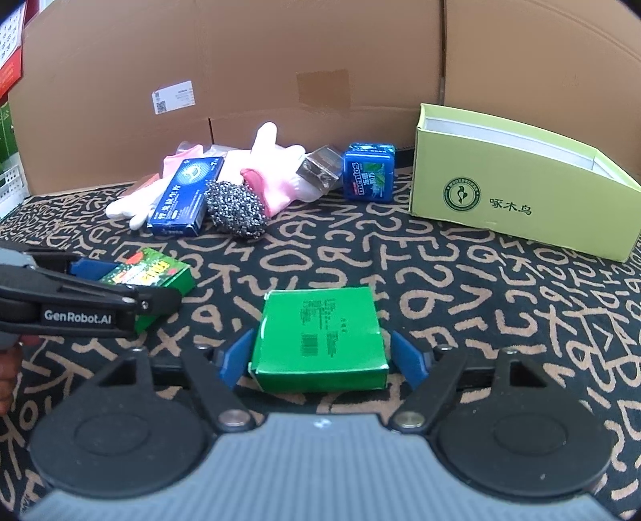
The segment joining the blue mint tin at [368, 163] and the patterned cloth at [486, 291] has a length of 17.6 cm.
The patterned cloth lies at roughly 18.7 cm from the camera.
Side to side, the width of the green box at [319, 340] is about 5.7 cm.
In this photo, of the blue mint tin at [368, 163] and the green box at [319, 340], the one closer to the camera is the green box.
